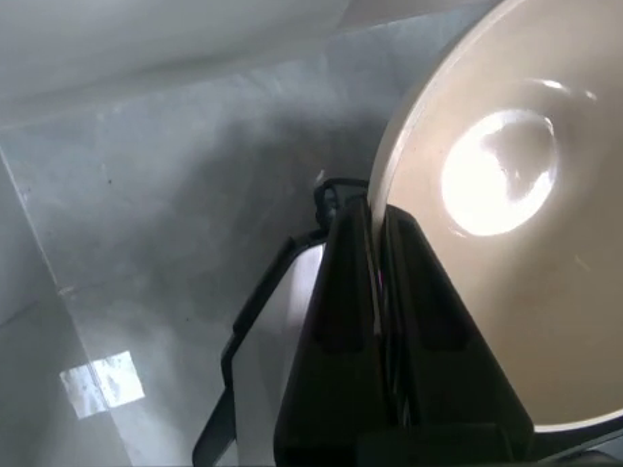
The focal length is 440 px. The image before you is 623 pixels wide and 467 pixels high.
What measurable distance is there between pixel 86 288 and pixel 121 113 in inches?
10.18

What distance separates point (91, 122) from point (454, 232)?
0.58 meters

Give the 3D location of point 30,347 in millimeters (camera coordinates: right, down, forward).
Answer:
(-361, 147, 589)

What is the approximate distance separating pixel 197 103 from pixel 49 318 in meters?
0.37

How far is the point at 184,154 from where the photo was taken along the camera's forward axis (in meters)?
0.64

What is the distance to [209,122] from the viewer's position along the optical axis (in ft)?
2.06

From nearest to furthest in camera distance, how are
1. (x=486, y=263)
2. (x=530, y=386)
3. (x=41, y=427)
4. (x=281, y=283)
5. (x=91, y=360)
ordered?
(x=530, y=386), (x=486, y=263), (x=281, y=283), (x=41, y=427), (x=91, y=360)

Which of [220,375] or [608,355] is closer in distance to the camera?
[608,355]

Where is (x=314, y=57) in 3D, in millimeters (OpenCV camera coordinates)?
(6, -248, 626)

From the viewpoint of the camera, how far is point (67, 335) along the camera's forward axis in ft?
2.19

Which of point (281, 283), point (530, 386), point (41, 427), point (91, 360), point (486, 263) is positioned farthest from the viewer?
point (91, 360)

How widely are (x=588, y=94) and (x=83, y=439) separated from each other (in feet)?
2.42

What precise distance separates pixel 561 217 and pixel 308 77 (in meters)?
0.51

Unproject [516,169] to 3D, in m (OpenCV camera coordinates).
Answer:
(0.084, -0.026, 0.176)

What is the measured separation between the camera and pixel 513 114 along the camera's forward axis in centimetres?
16.7

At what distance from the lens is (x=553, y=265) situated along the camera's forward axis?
0.581 ft

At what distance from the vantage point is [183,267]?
2.202ft

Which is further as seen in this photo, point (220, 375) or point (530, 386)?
point (220, 375)

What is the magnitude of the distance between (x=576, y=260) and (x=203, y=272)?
0.57 m

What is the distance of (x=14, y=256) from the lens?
0.60 m

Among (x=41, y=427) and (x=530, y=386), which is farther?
(x=41, y=427)

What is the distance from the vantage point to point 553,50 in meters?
0.15

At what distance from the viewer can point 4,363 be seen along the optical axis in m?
0.54
